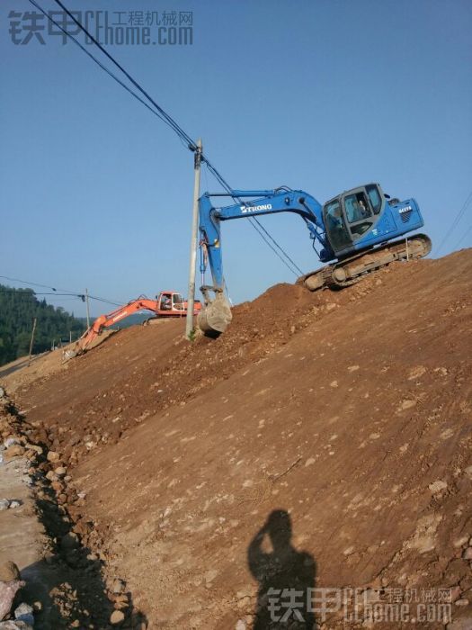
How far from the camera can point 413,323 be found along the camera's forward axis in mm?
8008

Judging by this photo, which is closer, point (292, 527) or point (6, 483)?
point (292, 527)

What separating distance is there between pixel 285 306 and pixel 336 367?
16.5 feet

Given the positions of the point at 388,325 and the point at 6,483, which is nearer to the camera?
the point at 6,483

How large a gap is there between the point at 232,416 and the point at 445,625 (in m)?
4.79

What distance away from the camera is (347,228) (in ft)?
42.5

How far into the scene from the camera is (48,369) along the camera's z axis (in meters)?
22.0

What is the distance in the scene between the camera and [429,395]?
5.34 meters

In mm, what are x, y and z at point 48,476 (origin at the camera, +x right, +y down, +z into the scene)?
(-3116, 2689, 7711)

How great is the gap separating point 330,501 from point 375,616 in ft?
4.39

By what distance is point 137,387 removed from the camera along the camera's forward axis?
11.5 meters

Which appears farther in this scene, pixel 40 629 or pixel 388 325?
pixel 388 325

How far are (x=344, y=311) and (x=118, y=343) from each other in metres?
13.5

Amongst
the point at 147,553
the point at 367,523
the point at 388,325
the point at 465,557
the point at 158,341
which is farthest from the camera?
the point at 158,341

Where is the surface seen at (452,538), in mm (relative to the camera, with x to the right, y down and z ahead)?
(1572, 1621, 3357)

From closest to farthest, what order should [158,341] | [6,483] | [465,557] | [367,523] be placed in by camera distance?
1. [465,557]
2. [367,523]
3. [6,483]
4. [158,341]

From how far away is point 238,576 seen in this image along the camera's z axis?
13.7 feet

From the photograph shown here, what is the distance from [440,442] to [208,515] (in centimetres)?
263

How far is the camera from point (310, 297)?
40.9 feet

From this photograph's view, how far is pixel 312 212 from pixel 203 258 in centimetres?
370

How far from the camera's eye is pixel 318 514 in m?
4.40

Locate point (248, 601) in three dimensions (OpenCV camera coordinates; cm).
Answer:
(10, 238, 385)

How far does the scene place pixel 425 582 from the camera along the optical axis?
3158mm
